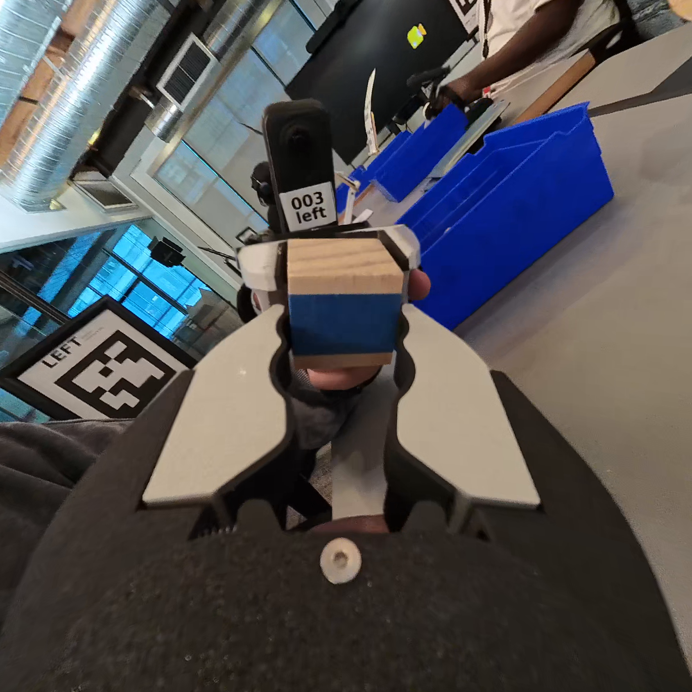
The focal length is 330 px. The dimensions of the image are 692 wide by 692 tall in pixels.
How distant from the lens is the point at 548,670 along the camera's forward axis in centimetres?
4.2

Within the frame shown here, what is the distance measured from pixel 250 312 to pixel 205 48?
15.307 feet

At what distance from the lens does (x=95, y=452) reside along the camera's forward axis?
369mm

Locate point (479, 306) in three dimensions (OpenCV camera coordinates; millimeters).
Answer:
(157, -48, 387)

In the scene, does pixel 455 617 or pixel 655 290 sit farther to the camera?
pixel 655 290

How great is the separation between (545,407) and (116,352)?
771 mm

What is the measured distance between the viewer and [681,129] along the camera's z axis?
0.338 m

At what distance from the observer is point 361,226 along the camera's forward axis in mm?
219

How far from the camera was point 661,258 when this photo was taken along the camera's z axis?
258 millimetres

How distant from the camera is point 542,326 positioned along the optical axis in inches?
11.92

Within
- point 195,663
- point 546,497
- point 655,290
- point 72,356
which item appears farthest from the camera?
point 72,356

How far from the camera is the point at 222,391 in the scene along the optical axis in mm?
85

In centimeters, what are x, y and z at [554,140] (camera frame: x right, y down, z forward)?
(19.7, -19.5, 30.4)

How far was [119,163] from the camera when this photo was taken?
4297mm

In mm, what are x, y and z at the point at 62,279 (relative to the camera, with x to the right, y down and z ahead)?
(-3597, -849, 4139)

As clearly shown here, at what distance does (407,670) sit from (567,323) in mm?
310

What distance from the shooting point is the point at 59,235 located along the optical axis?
3123mm

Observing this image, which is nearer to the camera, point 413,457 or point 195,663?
point 195,663

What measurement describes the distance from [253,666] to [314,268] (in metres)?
0.095

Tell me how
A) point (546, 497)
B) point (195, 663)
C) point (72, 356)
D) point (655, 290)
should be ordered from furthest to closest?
point (72, 356)
point (655, 290)
point (546, 497)
point (195, 663)

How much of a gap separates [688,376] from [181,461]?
0.268 meters

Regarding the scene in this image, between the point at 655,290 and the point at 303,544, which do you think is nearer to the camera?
the point at 303,544

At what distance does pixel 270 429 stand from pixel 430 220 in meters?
0.522
